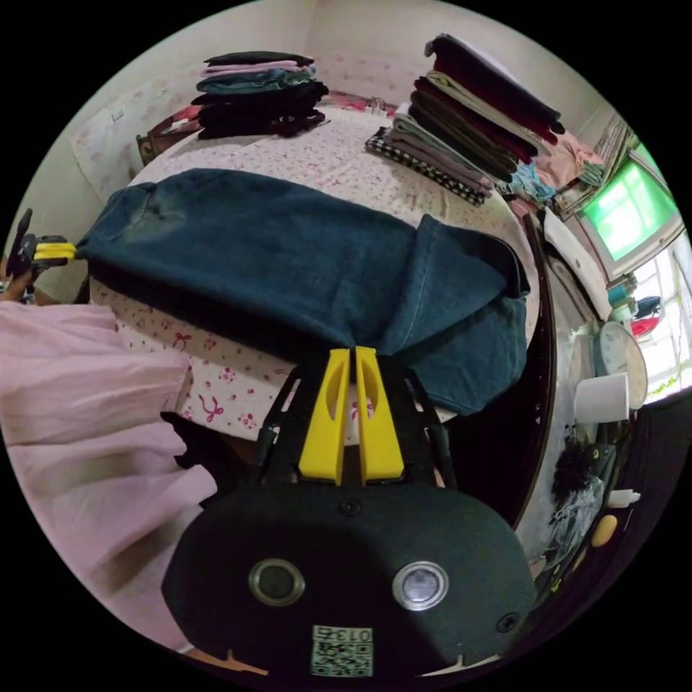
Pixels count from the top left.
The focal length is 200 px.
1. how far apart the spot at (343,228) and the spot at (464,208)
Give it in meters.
0.35 m
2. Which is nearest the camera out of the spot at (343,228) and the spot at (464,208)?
the spot at (343,228)
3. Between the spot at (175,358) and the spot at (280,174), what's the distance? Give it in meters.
0.35 m
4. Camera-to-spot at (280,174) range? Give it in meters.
0.27 m
